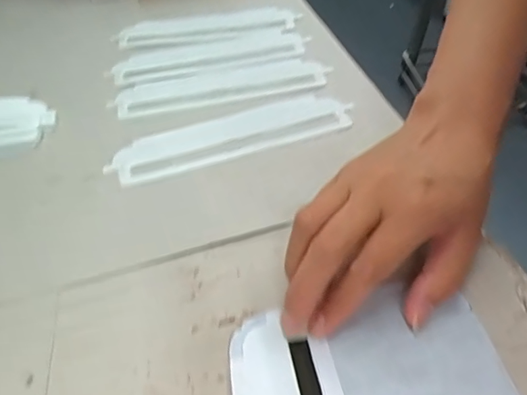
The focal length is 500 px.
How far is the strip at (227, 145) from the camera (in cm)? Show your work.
Edge pixels: (103, 171), (350, 104)
Real size ≈ 19.6 cm
Apparent size = √((350 − 103)² + (171 − 104)²) = 256 px
Distance from the camera = focal length × real size ÷ apparent size = 500 × 19.6 ÷ 256 = 38.3 cm
